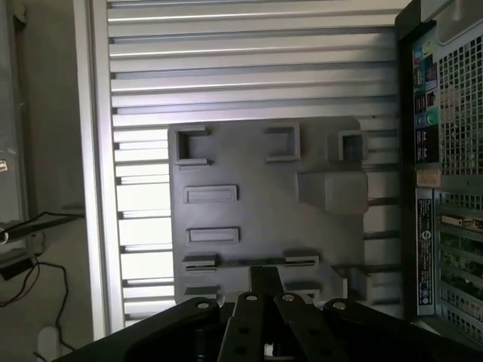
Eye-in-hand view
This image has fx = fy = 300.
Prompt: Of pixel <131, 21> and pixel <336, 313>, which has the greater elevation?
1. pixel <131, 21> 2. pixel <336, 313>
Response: 2. pixel <336, 313>

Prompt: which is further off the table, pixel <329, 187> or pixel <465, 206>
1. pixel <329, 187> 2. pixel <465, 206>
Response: 1. pixel <329, 187>

